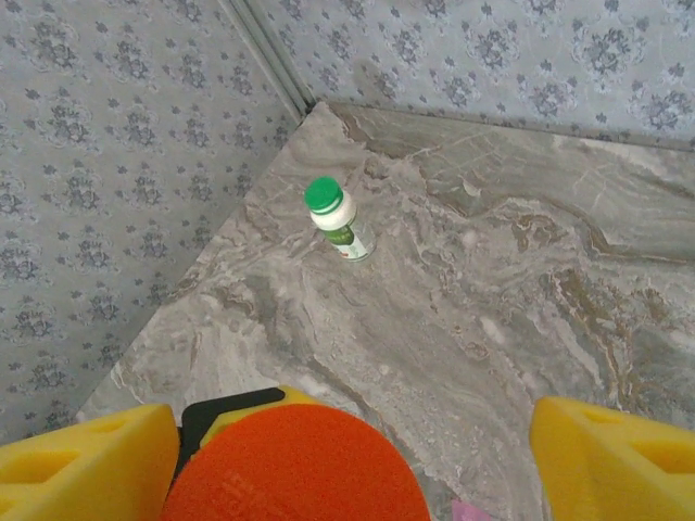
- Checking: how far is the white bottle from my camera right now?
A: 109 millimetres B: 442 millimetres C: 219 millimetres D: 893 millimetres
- B
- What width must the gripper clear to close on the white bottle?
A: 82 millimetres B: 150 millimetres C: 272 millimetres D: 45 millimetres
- D
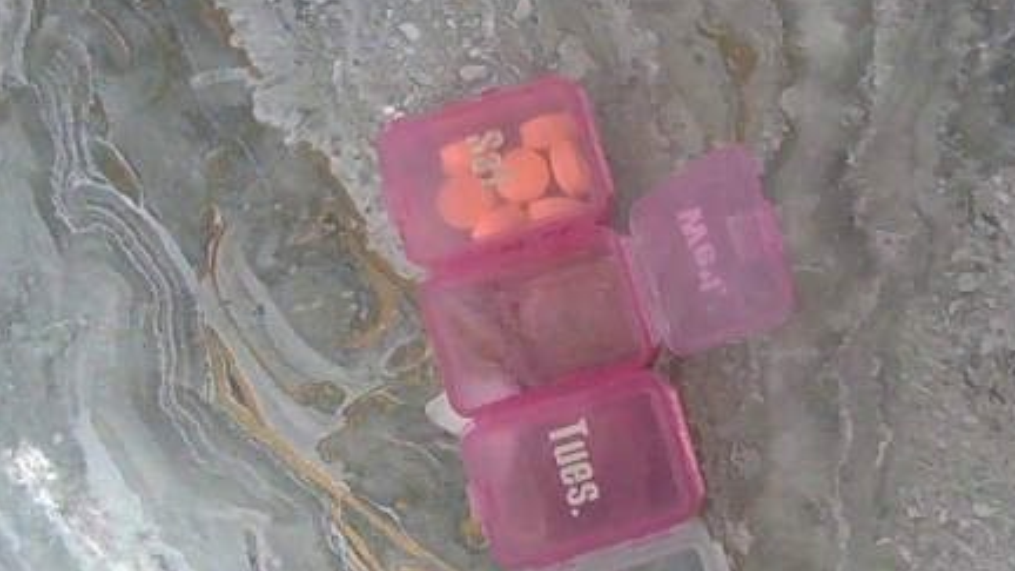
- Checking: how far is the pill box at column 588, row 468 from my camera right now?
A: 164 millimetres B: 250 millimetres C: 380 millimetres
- A
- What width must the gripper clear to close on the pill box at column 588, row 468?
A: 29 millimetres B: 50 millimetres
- A
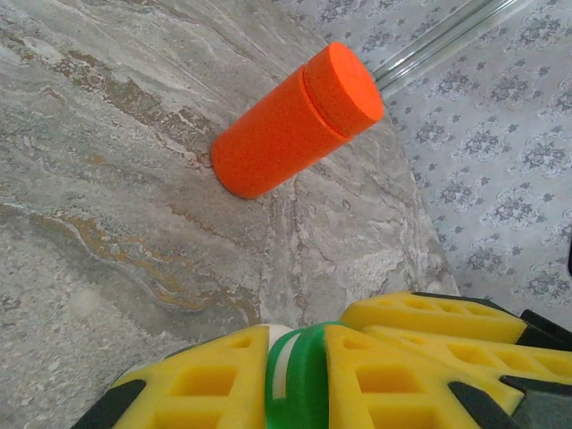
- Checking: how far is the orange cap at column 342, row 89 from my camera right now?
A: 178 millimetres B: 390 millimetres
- A
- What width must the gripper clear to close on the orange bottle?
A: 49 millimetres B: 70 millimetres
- A
